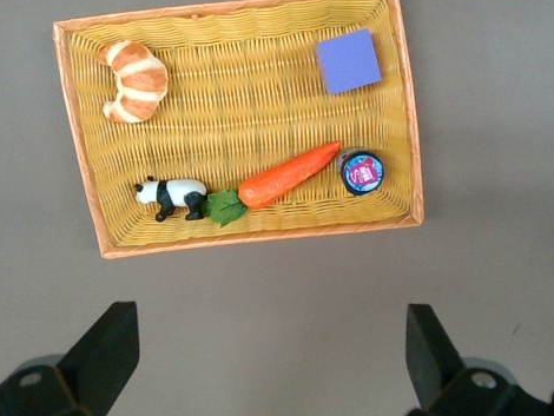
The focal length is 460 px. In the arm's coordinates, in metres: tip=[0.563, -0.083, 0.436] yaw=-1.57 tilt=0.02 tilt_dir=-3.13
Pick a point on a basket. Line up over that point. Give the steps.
Basket: at (248, 105)
Where the gripper would land: (292, 173)
Error right in the image ≈ -0.056 m
Error up in the image ≈ 0.085 m
Image right, in the arm's axes = (cos(yaw), sin(yaw)) = (cos(-1.57), sin(-1.57)) = (0.001, -1.000)
Image up, in the arm's axes = (-sin(yaw), cos(yaw)) = (1.000, 0.001)
Move = error right × image right + error up × image up = -0.056 × (0.001, -1.000) + 0.085 × (1.000, 0.001) = (0.085, 0.056) m
Target = tip + move = (0.563, -0.083) + (0.085, 0.056) = (0.648, -0.027) m
Length of the move = √(0.085² + 0.056²) = 0.102 m
Lined up to begin with (within 0.02 m)? 0.102 ≥ 0.02, so no
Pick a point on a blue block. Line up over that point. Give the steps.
Blue block: at (348, 59)
Where the gripper would land: (292, 173)
Error right in the image ≈ 0.066 m
Error up in the image ≈ 0.134 m
Image right, in the arm's axes = (cos(yaw), sin(yaw)) = (cos(-1.57), sin(-1.57)) = (0.001, -1.000)
Image up, in the arm's axes = (-sin(yaw), cos(yaw)) = (1.000, 0.001)
Move = error right × image right + error up × image up = 0.066 × (0.001, -1.000) + 0.134 × (1.000, 0.001) = (0.134, -0.066) m
Target = tip + move = (0.563, -0.083) + (0.134, -0.066) = (0.697, -0.149) m
Length of the move = √(0.134² + (-0.066)²) = 0.149 m
Lined up to begin with (within 0.02 m)? 0.149 ≥ 0.02, so no
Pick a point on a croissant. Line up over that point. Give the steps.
Croissant: at (140, 73)
Where the gripper would land: (292, 173)
Error right in the image ≈ -0.174 m
Error up in the image ≈ 0.124 m
Image right, in the arm's axes = (cos(yaw), sin(yaw)) = (cos(-1.57), sin(-1.57)) = (0.001, -1.000)
Image up, in the arm's axes = (-sin(yaw), cos(yaw)) = (1.000, 0.001)
Move = error right × image right + error up × image up = -0.174 × (0.001, -1.000) + 0.124 × (1.000, 0.001) = (0.124, 0.174) m
Target = tip + move = (0.563, -0.083) + (0.124, 0.174) = (0.687, 0.091) m
Length of the move = √(0.124² + 0.174²) = 0.214 m
Lined up to begin with (within 0.02 m)? 0.214 ≥ 0.02, so no
